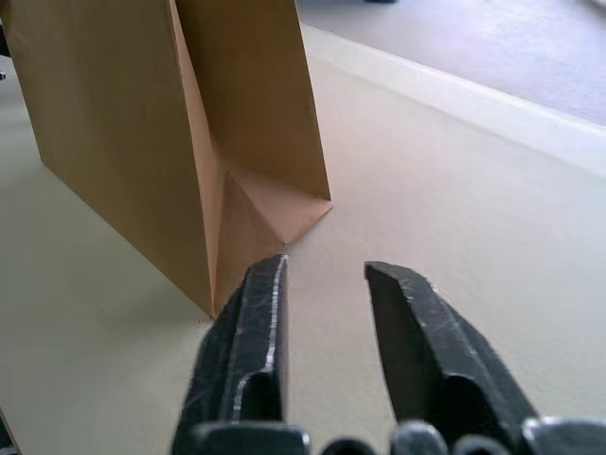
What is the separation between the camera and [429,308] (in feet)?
0.23

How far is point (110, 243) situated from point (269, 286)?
0.621 ft

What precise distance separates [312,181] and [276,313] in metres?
0.17

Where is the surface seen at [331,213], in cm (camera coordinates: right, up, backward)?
(2.1, 0.8, -23.0)

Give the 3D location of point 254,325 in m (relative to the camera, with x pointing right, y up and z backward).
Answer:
(-0.008, -0.017, -0.066)

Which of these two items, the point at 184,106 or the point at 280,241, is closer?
the point at 184,106

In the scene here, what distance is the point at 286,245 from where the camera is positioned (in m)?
0.22

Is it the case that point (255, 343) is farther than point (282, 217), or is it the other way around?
point (282, 217)

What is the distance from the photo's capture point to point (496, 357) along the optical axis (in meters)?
0.06

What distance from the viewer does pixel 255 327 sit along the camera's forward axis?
65 mm

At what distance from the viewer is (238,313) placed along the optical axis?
0.227 ft

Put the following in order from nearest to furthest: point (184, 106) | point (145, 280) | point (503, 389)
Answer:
1. point (503, 389)
2. point (184, 106)
3. point (145, 280)

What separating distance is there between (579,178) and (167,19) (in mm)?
252

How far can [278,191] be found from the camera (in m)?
0.24

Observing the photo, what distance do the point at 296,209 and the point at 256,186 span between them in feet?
0.11

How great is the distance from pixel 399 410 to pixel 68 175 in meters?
0.27

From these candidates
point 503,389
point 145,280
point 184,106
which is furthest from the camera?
point 145,280

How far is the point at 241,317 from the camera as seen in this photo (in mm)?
68

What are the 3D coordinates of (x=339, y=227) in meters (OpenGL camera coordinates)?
(0.025, 0.000, -0.223)

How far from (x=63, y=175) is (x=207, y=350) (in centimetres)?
26.3

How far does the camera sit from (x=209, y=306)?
19.3 centimetres

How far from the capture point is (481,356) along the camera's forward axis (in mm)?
62
